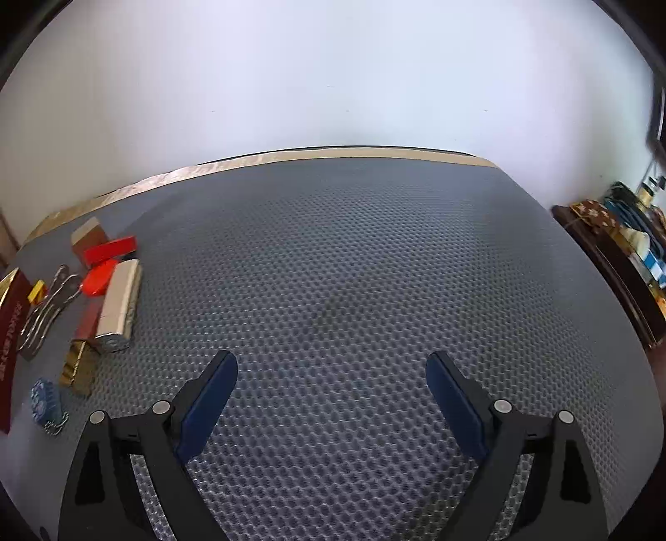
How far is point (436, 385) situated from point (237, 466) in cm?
12.5

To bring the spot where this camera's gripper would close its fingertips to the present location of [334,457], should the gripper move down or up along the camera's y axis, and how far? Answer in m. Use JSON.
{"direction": "down", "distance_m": 0.066}

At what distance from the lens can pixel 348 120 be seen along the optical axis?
0.390 m

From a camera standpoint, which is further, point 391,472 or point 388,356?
point 388,356

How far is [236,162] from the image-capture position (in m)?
0.380

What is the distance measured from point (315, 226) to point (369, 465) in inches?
8.97

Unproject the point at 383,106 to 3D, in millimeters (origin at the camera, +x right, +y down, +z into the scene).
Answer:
(93, -325, 373)

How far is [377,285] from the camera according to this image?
0.218 metres

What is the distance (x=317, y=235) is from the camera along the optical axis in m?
0.259

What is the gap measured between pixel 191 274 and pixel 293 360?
134 millimetres

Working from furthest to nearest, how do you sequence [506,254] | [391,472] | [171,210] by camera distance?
[171,210] > [506,254] > [391,472]

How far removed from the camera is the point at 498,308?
0.201m

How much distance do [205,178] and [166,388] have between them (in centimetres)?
33.0

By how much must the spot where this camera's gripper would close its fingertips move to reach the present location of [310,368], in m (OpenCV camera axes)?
(-0.016, 0.020, 0.039)

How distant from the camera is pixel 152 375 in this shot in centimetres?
15.4

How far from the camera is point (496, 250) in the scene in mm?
254

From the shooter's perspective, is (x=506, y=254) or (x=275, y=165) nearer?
(x=506, y=254)

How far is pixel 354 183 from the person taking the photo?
1.104 ft

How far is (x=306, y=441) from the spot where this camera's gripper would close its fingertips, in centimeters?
6.1

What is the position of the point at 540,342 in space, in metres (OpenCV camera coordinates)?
(0.193, 0.052, 0.175)

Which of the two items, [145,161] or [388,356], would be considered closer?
[388,356]

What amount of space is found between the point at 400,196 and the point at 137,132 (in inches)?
19.76

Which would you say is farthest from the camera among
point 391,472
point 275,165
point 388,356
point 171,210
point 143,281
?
point 275,165

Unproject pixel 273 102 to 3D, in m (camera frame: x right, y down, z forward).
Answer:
(-0.100, -0.316, 0.349)

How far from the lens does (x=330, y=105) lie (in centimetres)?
36.5

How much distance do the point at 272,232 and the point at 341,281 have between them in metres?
0.098

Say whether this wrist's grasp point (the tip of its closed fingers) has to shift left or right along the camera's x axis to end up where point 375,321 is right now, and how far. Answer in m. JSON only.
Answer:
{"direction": "right", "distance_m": 0.033}
